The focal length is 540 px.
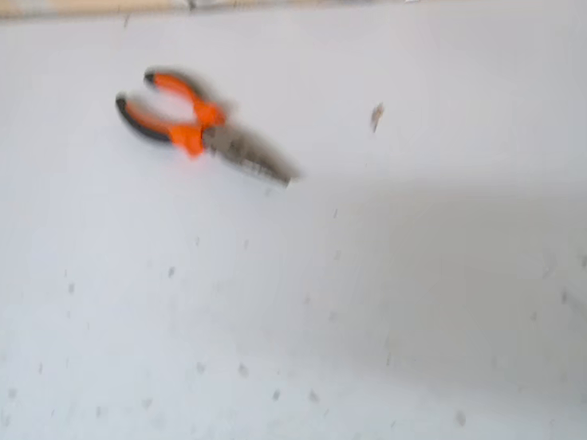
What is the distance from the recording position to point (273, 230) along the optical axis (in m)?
0.350

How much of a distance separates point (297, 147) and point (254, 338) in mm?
134

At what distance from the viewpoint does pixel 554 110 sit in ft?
1.168

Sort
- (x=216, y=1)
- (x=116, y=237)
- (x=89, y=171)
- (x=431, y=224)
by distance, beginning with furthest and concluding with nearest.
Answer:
(x=216, y=1) > (x=89, y=171) > (x=116, y=237) > (x=431, y=224)

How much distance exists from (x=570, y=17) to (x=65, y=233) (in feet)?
1.273

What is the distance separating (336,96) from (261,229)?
0.376 feet

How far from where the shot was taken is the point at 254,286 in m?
0.331

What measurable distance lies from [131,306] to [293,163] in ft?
0.464

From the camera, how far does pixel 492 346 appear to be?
287 millimetres

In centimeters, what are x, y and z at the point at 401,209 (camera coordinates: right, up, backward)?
(6.7, 0.6, -33.9)

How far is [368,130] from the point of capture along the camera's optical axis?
37.6cm

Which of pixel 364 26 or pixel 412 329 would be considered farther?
pixel 364 26

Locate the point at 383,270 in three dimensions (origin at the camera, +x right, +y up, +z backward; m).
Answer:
(0.053, -0.028, -0.320)

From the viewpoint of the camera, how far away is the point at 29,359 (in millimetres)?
335

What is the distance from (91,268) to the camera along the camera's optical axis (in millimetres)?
362

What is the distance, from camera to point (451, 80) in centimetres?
38.6

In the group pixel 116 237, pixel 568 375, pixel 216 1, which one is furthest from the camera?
pixel 216 1

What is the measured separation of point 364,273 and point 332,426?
85mm

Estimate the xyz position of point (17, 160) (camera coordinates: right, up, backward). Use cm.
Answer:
(-22.7, 4.5, -43.2)

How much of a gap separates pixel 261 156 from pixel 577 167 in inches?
7.66

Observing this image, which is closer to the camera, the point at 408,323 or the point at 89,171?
the point at 408,323

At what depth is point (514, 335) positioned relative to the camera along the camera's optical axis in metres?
0.288

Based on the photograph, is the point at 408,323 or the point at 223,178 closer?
the point at 408,323
